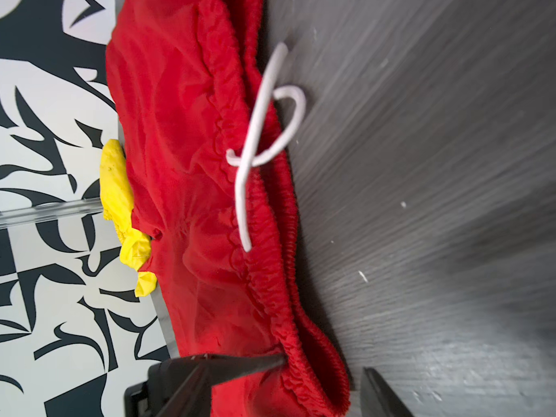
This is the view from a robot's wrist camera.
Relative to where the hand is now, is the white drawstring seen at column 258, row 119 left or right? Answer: Left
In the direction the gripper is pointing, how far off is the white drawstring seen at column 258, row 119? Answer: 3.8 in
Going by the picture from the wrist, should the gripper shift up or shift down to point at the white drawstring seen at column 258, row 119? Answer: Up
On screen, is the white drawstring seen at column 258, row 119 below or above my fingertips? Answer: Above
